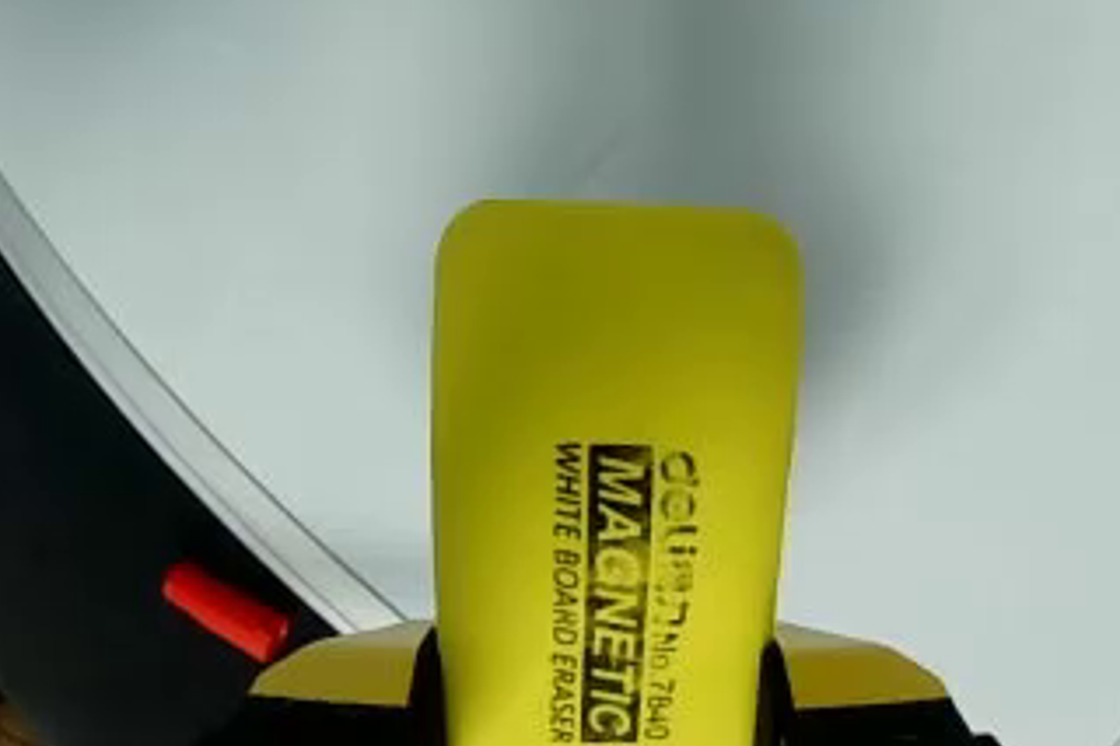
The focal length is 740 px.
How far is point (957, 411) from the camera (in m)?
0.173
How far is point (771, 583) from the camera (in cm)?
8.8
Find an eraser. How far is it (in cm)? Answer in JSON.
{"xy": [617, 408], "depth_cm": 8.6}
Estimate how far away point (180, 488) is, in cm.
18.4
